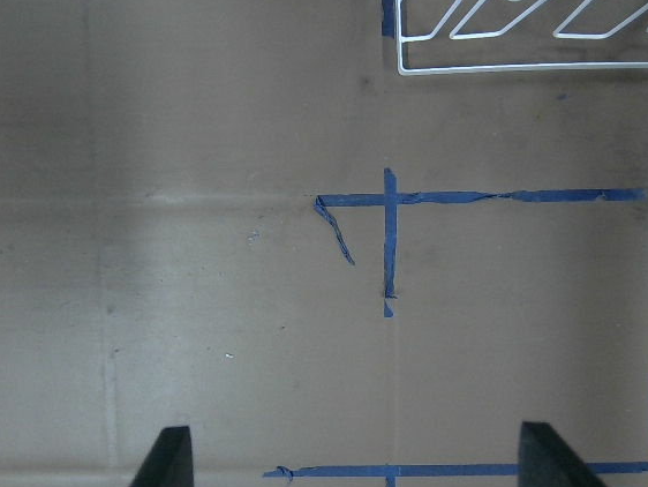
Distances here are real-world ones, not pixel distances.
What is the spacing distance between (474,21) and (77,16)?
0.332m

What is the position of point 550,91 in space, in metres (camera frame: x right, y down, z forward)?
(0.190, -0.127, 0.454)

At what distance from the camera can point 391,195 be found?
1.512 feet

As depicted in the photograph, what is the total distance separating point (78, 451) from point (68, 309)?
0.426ft

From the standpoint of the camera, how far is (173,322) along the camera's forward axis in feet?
1.537

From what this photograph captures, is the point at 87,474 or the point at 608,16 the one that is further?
the point at 87,474

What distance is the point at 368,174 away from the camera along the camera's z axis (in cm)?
45.9

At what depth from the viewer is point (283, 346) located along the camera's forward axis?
471 mm

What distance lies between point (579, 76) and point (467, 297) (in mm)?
207

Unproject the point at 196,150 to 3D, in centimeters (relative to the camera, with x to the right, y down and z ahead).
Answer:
(-10.9, -7.9, 45.7)

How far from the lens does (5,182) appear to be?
18.02 inches

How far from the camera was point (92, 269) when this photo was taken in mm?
464

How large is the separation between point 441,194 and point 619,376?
22.5cm

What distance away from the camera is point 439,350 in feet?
1.546

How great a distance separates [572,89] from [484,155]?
9.0 centimetres

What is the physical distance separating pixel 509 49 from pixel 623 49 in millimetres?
95

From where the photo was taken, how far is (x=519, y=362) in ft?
1.551

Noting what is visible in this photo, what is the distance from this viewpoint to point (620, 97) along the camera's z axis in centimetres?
45.4

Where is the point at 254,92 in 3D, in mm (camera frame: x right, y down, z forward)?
(-59, -127, 453)
